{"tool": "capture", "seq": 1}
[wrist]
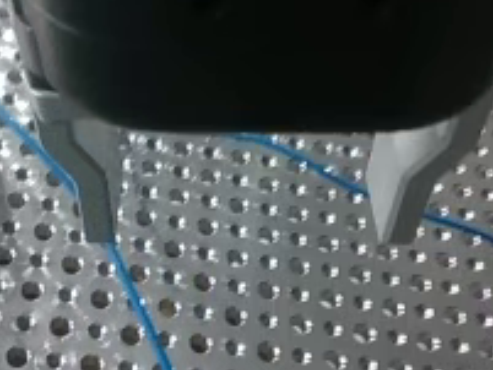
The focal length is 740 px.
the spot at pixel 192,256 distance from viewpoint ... 32.5 centimeters
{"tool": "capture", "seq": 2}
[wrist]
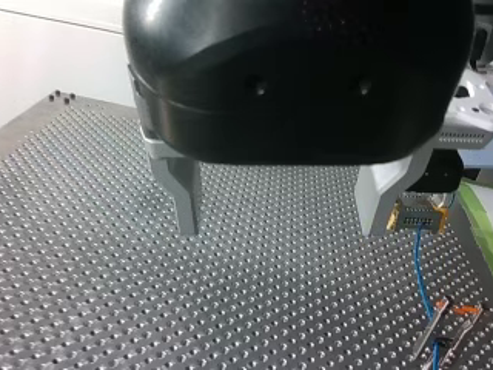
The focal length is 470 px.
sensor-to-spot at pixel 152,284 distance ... 53.3 centimeters
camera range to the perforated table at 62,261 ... 54.0 centimeters
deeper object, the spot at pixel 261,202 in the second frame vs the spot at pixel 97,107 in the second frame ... The spot at pixel 97,107 in the second frame
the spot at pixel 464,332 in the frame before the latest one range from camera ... 33.5 centimeters
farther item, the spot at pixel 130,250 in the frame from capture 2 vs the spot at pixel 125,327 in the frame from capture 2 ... The spot at pixel 130,250 in the frame from capture 2
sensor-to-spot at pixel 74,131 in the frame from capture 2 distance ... 83.0 centimeters
